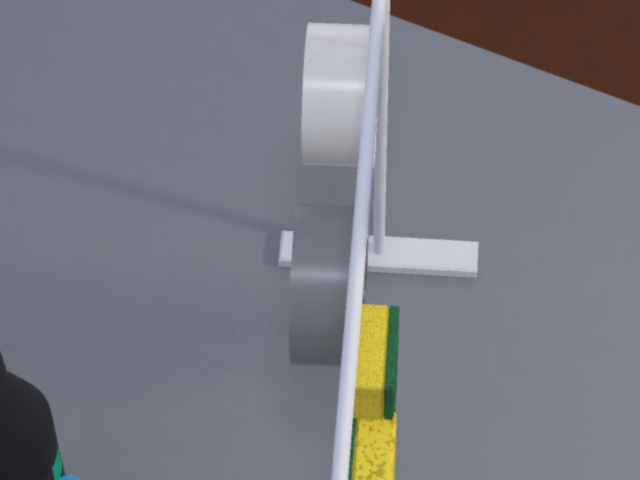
- I'd like the distance from the camera to the spot at pixel [100, 291]. Round it.
- 1.8 m.
- distance from camera to the spot at pixel [495, 357]? Round it.
- 1.7 m.
- What distance separates the spot at pixel [450, 259] from the camera? Round it.
- 1.8 m.
- Please identify which of the spot at pixel [385, 103] and the spot at pixel [268, 74] is nearest the camera.
- The spot at pixel [385, 103].
- Guess how far the spot at pixel [472, 245] is from the lens. Round it.
- 1.8 m.
- Give me the range from the camera to the spot at pixel [157, 408]. Round it.
- 1.7 m.
